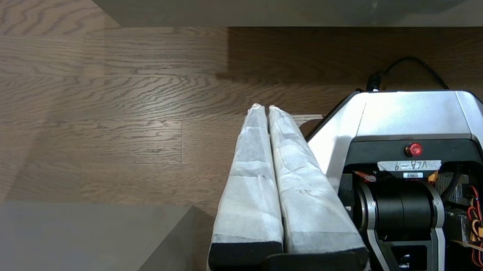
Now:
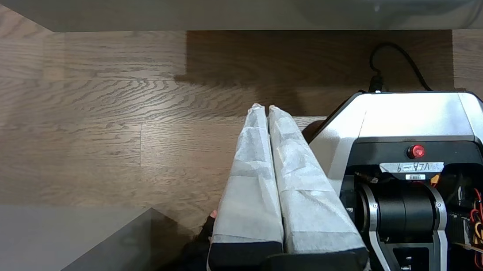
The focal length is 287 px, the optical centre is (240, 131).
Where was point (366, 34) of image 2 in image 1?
[407, 33]
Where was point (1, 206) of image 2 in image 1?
[42, 203]
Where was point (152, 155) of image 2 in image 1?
[193, 152]
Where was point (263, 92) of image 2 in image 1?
[305, 90]
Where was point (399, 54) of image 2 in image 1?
[440, 52]
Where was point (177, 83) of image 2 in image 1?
[219, 81]
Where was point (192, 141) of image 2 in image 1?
[234, 139]
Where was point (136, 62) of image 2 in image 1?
[177, 59]
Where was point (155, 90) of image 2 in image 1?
[197, 88]
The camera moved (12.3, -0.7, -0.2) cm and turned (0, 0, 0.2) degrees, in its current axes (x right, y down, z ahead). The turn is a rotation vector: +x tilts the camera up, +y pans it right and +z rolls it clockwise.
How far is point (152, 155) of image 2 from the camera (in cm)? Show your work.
Match in image 1: (193, 152)
Lens distortion: small
Corrected for the turn = (193, 152) rotated by (0, 0, -0.2) degrees = (193, 152)
Parallax in x = 193 - 152 = 41 px
Pixels from centre = 193 - 240 = -47 px
Depth = (focal length * move right - pixels from centre * move ahead) / parallax = (287 * 12.3 - (-47) * (-0.2)) / 41 = (3530.1 - 9.4) / 41 = 3520.7 / 41 = 85.9 cm
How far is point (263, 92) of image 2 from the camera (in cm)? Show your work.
Match in image 1: (305, 90)
Lens distortion: small
Corrected for the turn = (305, 90) rotated by (0, 0, -0.2) degrees = (305, 90)
Parallax in x = 305 - 263 = 42 px
Pixels from centre = 305 - 240 = 65 px
Depth = (focal length * move right - pixels from centre * move ahead) / parallax = (287 * 12.3 - 65 * (-0.2)) / 42 = (3530.1 - (-13)) / 42 = 3543.1 / 42 = 84.4 cm
